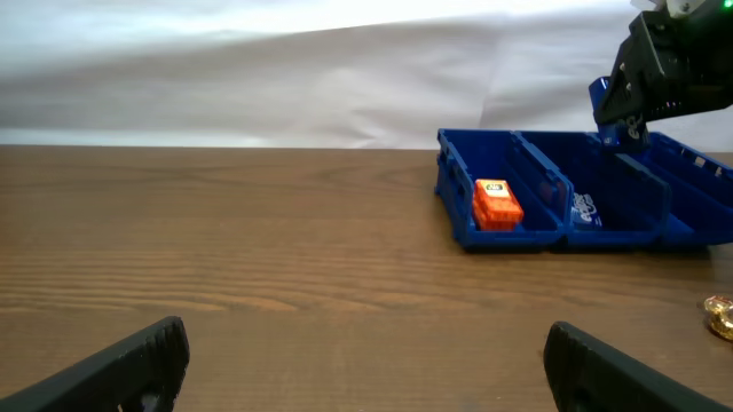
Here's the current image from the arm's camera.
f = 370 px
How much farther forward along the gripper's axis is the blue packet than the fingertips? (Unit: cm) Return JSON.
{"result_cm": 33.0}
left or right of the jaws: the blue packet
Return JSON.
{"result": "right"}
